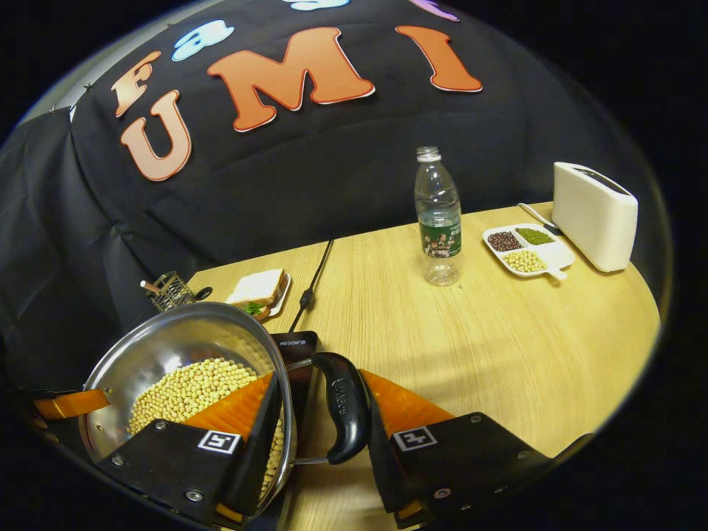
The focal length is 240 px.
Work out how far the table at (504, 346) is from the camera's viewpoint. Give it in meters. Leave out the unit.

0.227

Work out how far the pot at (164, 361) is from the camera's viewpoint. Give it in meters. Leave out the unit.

0.179

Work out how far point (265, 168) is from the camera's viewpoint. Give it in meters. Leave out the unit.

0.510

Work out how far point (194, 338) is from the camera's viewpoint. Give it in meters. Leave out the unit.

0.194

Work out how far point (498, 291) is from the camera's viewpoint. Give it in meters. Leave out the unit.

0.303

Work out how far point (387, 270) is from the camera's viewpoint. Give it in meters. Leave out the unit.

0.417

